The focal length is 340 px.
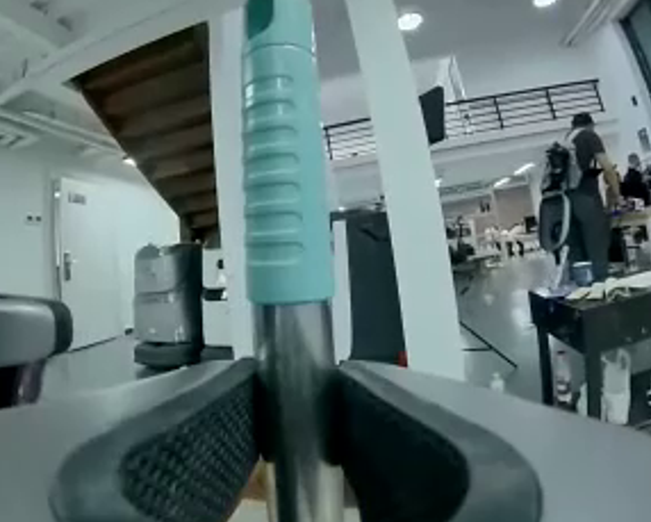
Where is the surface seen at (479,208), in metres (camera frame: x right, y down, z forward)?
(3.332, -1.045, 7.071)

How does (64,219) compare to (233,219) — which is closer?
(233,219)

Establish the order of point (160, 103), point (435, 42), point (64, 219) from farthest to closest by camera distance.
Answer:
1. point (435, 42)
2. point (64, 219)
3. point (160, 103)

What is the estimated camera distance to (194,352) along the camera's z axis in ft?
8.913

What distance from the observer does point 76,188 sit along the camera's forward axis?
3.415 metres

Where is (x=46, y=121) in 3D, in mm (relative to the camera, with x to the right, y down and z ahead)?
(-2521, -1145, 2355)

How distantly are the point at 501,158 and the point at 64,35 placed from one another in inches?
292.82

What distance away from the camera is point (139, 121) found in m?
2.558

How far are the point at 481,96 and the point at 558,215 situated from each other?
5.146 metres

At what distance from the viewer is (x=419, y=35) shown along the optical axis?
5796 mm

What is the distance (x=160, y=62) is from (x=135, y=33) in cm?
44.8

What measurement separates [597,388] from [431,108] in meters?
1.693

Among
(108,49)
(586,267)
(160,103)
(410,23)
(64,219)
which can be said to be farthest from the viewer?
(410,23)

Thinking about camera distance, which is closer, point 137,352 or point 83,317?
point 137,352

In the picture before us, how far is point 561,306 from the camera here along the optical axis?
3.542ft

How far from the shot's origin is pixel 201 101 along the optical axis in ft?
8.001

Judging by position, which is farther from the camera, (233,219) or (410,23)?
(410,23)

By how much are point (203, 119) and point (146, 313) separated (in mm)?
1725

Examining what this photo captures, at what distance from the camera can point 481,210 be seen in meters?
7.064

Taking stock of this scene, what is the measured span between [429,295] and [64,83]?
9.384 feet

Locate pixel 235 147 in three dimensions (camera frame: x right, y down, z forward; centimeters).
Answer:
(-47.4, -59.0, 168.8)

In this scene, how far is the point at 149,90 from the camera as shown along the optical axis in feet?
7.521

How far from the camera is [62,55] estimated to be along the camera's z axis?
5.356 ft
